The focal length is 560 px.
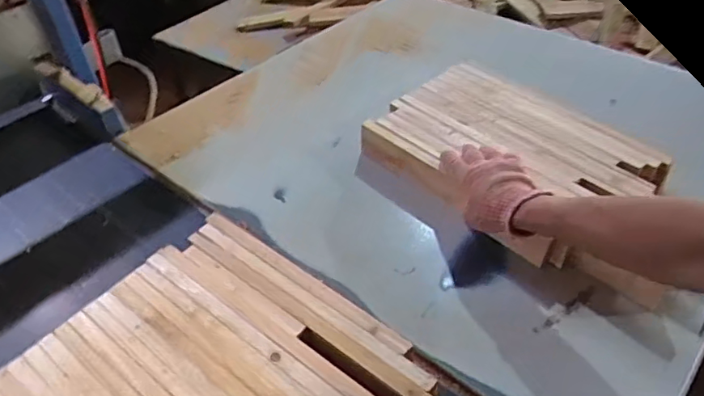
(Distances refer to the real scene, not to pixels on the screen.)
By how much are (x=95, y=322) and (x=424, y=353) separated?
38.2cm

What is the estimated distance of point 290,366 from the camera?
1.941 ft

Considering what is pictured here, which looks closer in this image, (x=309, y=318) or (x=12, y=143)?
(x=309, y=318)

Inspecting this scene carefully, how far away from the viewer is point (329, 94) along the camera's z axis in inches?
48.45

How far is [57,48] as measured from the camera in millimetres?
1034

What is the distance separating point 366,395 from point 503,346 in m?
0.19

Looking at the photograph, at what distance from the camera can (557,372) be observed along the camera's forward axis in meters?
0.63

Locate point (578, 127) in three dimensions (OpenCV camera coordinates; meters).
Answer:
(0.367, -0.115, 0.902)

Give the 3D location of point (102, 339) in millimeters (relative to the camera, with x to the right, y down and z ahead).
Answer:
(-280, 158, 624)

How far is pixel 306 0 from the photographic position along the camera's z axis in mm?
1927

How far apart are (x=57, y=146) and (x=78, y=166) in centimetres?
18.5

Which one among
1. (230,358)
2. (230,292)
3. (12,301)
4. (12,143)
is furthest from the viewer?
(12,143)

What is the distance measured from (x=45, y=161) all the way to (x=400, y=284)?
0.81m

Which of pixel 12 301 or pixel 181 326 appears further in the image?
pixel 12 301

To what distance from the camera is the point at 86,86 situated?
1047 mm

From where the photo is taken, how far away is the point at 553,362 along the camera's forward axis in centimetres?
64.2

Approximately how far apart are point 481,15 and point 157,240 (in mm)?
1042

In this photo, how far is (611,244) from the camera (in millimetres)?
573

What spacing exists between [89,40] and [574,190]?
3.066 ft

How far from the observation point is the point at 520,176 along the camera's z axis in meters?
0.71

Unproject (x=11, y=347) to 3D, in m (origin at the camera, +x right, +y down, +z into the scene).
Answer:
(-0.415, 0.182, 0.678)

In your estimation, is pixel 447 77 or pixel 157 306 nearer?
pixel 157 306

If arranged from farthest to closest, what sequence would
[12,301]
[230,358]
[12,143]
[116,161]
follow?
1. [12,143]
2. [116,161]
3. [12,301]
4. [230,358]
